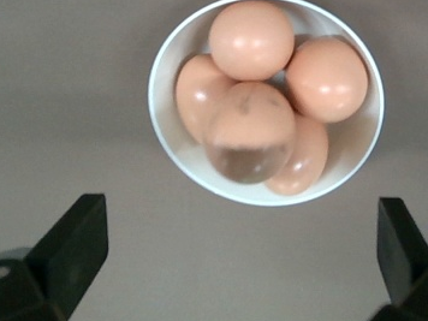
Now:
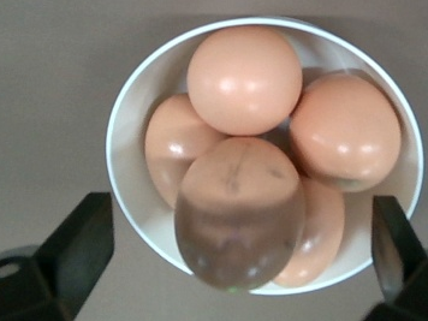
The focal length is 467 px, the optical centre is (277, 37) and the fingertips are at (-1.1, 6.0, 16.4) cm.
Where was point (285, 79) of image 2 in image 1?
[282, 39]
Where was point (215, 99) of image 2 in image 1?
[230, 53]
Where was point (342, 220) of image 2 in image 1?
[325, 147]
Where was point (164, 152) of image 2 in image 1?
[191, 98]
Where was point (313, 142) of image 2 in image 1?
[302, 85]
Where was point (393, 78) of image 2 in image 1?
[364, 42]
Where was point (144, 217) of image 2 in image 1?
[177, 147]
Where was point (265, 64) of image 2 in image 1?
[266, 28]
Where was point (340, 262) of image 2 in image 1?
[325, 180]
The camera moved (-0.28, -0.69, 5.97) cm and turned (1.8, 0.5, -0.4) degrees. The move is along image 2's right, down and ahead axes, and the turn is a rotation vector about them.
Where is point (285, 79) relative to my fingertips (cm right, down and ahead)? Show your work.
Same point in image 1: (282, 39)
Lens distortion: small
Corrected for the turn = (282, 39) rotated by (-1.8, -0.5, 0.4) degrees = (278, 54)
Shift in y = 54 - 79 = -25 px
Pixels from centre = 54 - 37 = 17 px
Depth = (focal length · move down - pixels from centre · move ahead) / shift = (467 · (-0.69) - 17 · 5.97) / (-25) = (-322.23 - 101.49) / (-25) = -423.72 / (-25) = 16.9 cm
Right of the camera = (x - centre x) · depth / focal length = (285 - 277) · 16.9 / 467 = 0.3 cm
Down from the camera = (y - centre y) · depth / focal length = (79 - 37) · 16.9 / 467 = 1.5 cm
Offset = (right, down, depth) - fingertips = (0.3, 1.5, 16.9) - (-1.1, 6.0, 16.4) = (1.4, -4.5, 0.5) cm
Between the fingers? no
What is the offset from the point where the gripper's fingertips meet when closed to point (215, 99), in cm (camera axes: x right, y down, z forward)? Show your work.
Same point in image 1: (230, 53)
Lens distortion: small
Corrected for the turn = (230, 53) rotated by (-1.8, -0.5, 0.4) degrees = (226, 67)
Shift in y = 67 - 99 = -32 px
Pixels from centre = 67 - 37 = 30 px
Depth = (focal length · move down - pixels from centre · move ahead) / shift = (467 · (-0.69) - 30 · 5.97) / (-32) = (-322.23 - 179.1) / (-32) = -501.33 / (-32) = 15.7 cm
Right of the camera = (x - centre x) · depth / focal length = (215 - 277) · 15.7 / 467 = -2.1 cm
Down from the camera = (y - centre y) · depth / focal length = (99 - 37) · 15.7 / 467 = 2.1 cm
Offset = (right, down, depth) - fingertips = (-2.1, 2.1, 15.7) - (-1.1, 6.0, 16.4) = (-1.0, -3.9, -0.7) cm
Between the fingers? no
